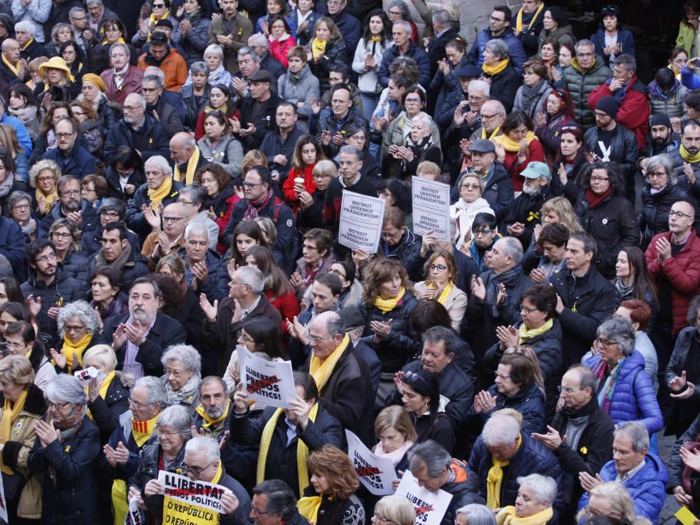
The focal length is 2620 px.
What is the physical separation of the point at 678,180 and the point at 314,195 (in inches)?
143

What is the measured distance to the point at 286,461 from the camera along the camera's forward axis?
16.0m

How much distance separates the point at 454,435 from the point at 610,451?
1385 millimetres

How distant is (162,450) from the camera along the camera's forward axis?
624 inches

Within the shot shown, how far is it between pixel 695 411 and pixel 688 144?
441cm

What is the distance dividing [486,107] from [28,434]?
30.0 ft

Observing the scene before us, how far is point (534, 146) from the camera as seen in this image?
970 inches

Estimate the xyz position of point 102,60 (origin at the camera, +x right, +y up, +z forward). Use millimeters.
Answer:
(-3049, 2493, 32253)

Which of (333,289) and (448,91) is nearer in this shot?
(333,289)

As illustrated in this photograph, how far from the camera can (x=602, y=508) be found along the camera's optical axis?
13764 millimetres

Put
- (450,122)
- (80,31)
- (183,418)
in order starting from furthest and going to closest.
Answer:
(80,31) → (450,122) → (183,418)

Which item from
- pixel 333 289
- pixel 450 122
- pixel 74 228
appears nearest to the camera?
pixel 333 289

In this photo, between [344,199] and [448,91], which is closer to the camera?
[344,199]

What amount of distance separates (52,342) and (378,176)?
5.27 metres

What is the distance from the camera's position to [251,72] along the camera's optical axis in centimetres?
2909

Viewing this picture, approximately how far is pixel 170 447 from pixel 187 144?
9964 millimetres

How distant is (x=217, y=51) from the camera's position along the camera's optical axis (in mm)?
29689

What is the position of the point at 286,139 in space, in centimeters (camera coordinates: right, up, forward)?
(-64, 125, 2658)

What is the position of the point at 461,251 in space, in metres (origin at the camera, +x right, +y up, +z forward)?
(0.91, 0.09, 21.23)

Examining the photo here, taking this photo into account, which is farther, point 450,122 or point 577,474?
point 450,122

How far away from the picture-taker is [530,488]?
14249 mm

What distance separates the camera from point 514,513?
14.5m

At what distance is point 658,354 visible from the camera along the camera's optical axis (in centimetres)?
2126
